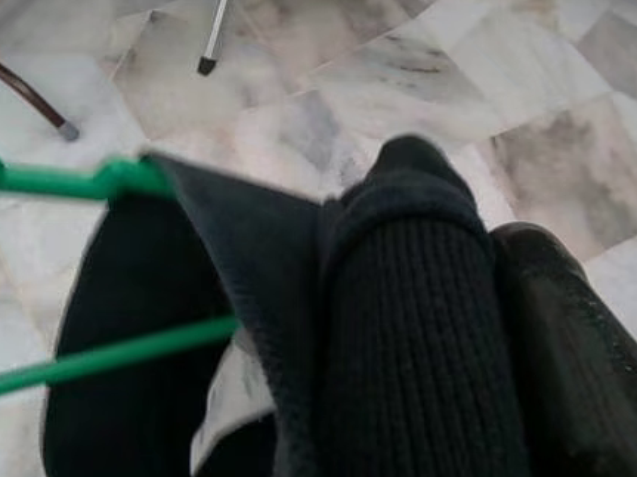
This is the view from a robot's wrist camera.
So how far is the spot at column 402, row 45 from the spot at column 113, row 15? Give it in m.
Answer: 0.60
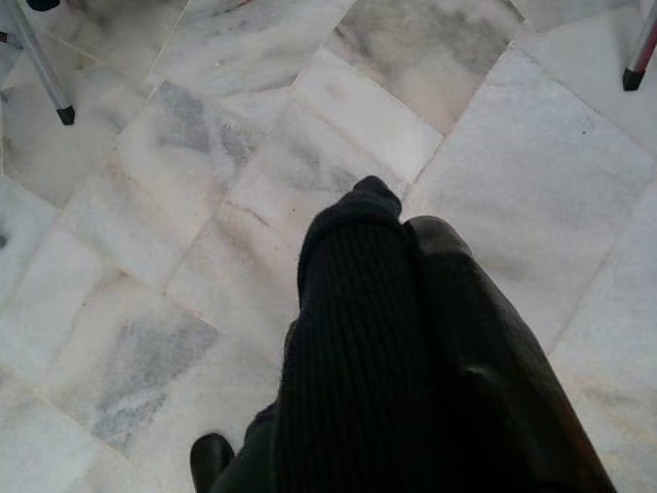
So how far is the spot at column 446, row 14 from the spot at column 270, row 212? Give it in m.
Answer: 0.54
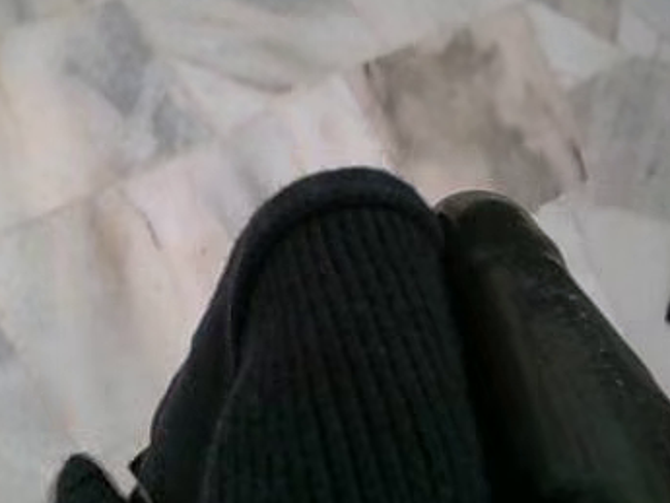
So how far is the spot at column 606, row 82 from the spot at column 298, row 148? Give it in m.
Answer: 0.56
